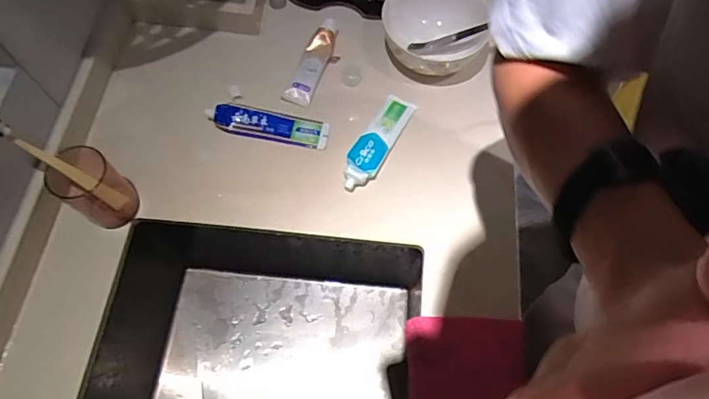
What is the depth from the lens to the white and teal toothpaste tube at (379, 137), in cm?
66.0
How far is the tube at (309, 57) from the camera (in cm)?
71.1
